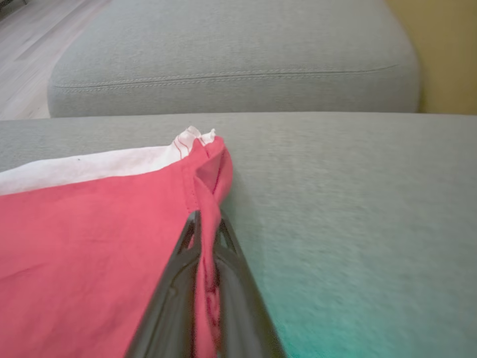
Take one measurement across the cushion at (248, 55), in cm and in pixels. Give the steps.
Real size ≈ 49.8 cm
Edge pixels: (60, 58), (414, 53)
Size in the image = √((414 − 60)² + (58 − 53)²) = 354 px
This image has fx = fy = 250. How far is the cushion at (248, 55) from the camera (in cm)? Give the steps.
Distance = focal length × real size / size in the image = 250 × 49.8 / 354 = 35.2 cm
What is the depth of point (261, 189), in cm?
14.1
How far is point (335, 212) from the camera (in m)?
0.125
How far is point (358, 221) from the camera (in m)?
0.120
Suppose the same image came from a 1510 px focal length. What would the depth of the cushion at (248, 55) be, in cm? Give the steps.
Distance = focal length × real size / size in the image = 1510 × 49.8 / 354 = 212.4 cm
